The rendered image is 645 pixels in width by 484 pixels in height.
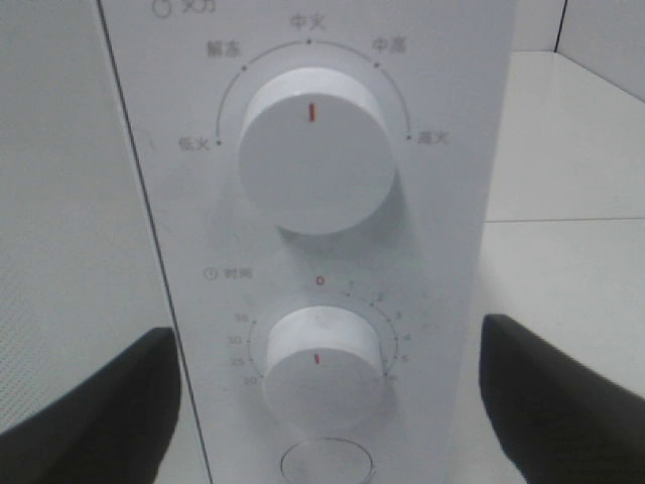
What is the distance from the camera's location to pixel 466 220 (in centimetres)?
14.2

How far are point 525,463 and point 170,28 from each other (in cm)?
11.8

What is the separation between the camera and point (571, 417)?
3.32 inches

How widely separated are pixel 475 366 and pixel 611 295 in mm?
133

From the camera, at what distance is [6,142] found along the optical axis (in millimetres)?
127

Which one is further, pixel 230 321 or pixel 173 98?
pixel 230 321

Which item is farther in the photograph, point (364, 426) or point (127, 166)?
point (364, 426)

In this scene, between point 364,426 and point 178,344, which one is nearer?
point 178,344

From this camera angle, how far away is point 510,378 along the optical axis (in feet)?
0.35

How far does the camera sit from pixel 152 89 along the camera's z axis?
12.0 centimetres

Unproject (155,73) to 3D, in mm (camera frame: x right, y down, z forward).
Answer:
(-39, -35, 118)

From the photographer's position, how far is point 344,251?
0.14 meters

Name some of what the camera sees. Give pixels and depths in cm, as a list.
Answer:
- power knob (313, 148): 11.2 cm
- timer knob (319, 366): 14.6 cm

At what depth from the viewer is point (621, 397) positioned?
0.08 m

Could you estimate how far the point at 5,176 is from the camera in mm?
132

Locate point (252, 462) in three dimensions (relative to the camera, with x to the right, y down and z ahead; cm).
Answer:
(-2.7, 9.2, 19.5)

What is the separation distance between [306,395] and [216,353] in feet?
0.11

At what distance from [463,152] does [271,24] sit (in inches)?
2.26
